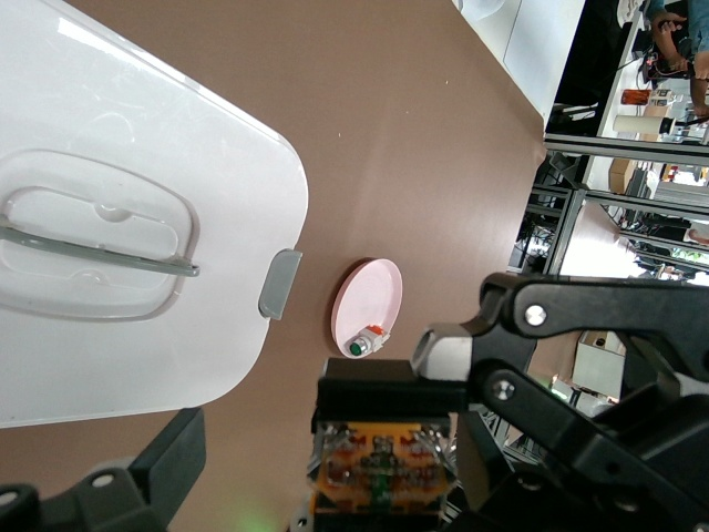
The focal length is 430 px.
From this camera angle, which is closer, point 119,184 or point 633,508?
point 633,508

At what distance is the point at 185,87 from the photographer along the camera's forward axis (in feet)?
0.898

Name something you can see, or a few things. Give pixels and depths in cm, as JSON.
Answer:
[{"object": "switch", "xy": [382, 466], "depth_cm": 13.6}]

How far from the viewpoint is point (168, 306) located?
0.308 metres

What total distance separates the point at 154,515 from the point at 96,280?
22.1 cm

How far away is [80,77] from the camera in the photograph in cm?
23.0

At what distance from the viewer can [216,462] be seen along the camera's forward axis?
23.47 inches

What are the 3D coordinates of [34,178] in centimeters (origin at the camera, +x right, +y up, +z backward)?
(-17.3, 4.9, -22.7)

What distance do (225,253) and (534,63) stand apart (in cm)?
100.6

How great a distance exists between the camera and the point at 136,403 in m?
0.312

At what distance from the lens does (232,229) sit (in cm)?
33.0

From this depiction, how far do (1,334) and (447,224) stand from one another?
79.7 centimetres

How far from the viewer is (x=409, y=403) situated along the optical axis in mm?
138

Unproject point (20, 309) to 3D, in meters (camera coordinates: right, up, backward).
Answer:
(-0.190, -0.022, -0.239)

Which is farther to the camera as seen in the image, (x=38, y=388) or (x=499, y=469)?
(x=38, y=388)

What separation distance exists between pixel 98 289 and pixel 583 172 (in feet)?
6.118

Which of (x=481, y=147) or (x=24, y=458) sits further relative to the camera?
(x=481, y=147)

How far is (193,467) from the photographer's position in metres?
0.142
